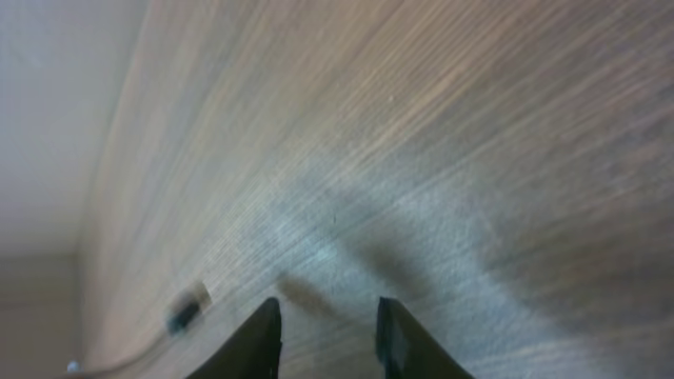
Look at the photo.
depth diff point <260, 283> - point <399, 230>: 2.9 inches
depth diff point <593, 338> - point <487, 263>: -0.8 inches
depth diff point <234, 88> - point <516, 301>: 5.6 inches
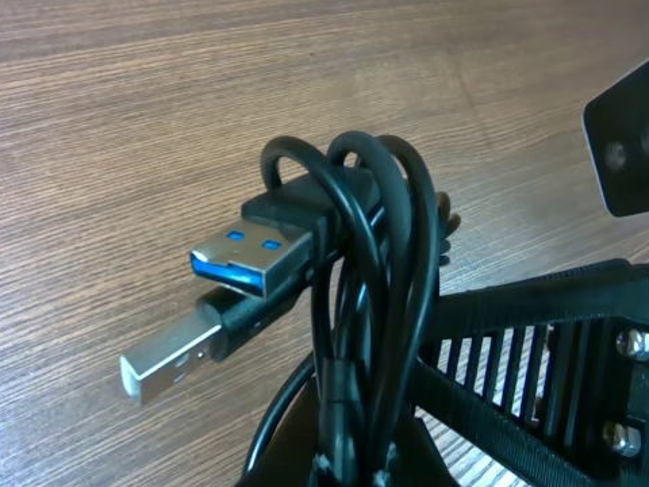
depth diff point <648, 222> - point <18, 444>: 6.1 inches
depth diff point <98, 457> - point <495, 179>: -4.5 inches
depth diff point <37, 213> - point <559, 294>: 5.5 inches
